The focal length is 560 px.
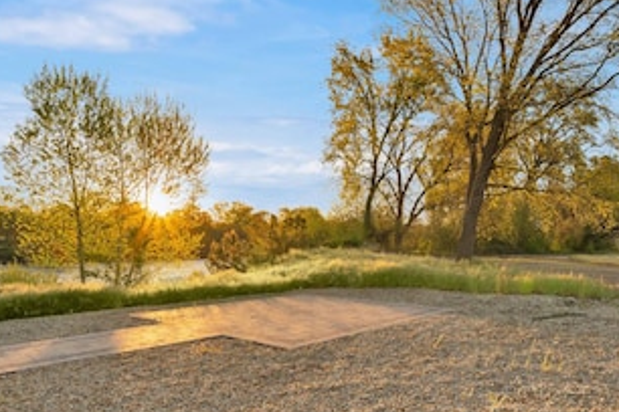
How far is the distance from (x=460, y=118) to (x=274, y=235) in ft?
28.1

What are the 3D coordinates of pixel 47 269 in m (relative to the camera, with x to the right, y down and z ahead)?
(-7.18, 1.85, 16.13)

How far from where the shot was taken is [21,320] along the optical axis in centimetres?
798

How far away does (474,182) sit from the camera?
14.4m

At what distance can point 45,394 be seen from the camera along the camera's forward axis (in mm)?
4315

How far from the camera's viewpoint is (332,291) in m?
9.84

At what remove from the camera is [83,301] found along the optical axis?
8.79 m

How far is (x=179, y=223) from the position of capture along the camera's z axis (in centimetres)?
1632

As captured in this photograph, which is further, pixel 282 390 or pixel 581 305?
pixel 581 305

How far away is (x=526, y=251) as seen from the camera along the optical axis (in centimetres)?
3100

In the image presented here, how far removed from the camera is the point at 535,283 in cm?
993

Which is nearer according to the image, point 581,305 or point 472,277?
point 581,305

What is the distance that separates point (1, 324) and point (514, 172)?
12684 mm

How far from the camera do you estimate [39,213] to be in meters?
14.8

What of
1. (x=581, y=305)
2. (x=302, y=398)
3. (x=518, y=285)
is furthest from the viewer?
(x=518, y=285)

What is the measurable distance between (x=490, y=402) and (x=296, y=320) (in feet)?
12.0

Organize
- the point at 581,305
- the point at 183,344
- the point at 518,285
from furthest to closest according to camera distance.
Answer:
the point at 518,285
the point at 581,305
the point at 183,344

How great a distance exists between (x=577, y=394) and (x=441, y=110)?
13231 mm

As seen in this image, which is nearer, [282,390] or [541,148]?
[282,390]

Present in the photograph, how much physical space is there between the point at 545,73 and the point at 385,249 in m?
10.3

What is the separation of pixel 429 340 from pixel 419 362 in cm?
88

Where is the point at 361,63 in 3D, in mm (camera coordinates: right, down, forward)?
(1921, -4958, 20052)

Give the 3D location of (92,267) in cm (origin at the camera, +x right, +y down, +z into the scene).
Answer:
(-560, 169, 1507)
